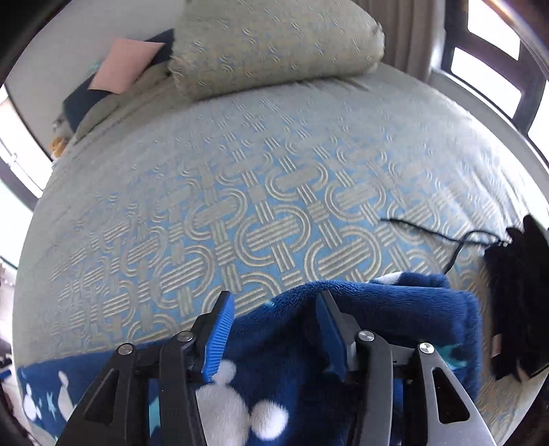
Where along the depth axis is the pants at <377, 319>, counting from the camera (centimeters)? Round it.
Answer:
Approx. 13 centimeters.
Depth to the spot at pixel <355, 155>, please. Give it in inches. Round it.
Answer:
Approx. 12 inches.
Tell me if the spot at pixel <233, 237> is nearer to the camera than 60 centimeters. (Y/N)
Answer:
Y.
